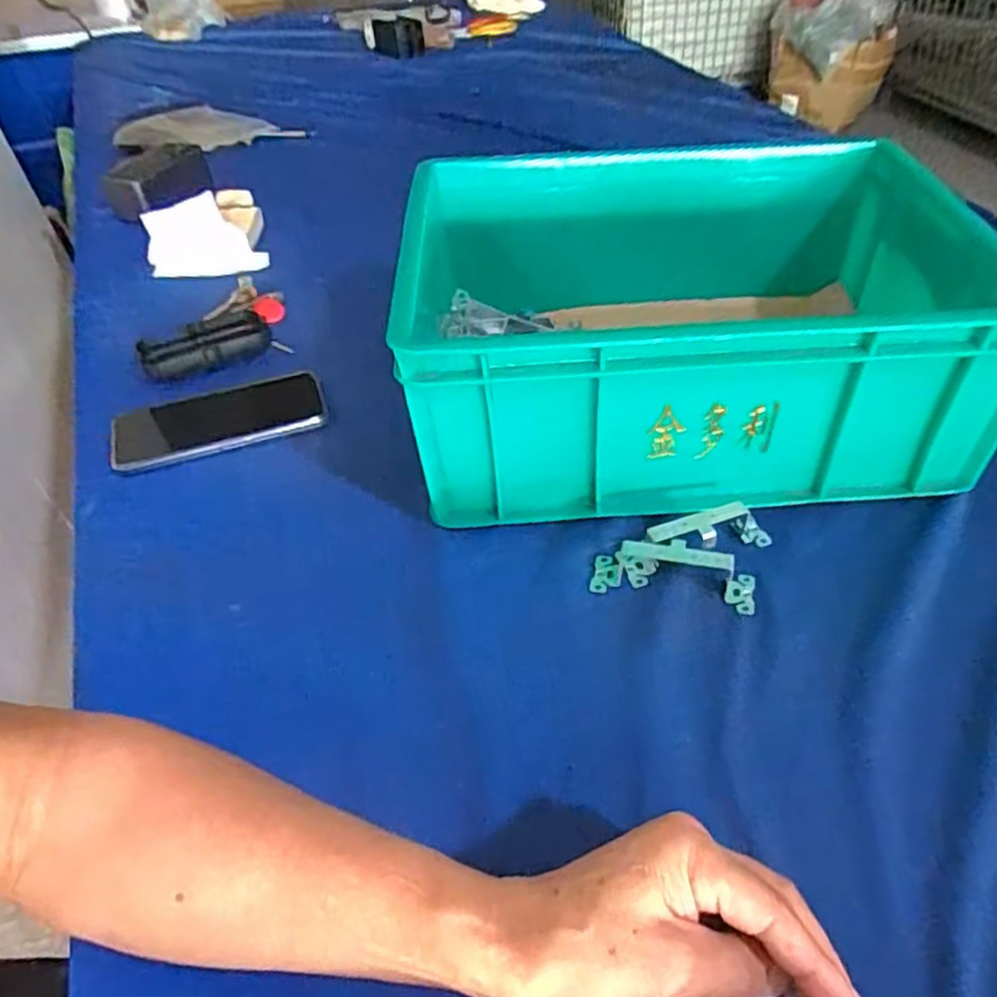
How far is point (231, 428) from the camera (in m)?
0.58
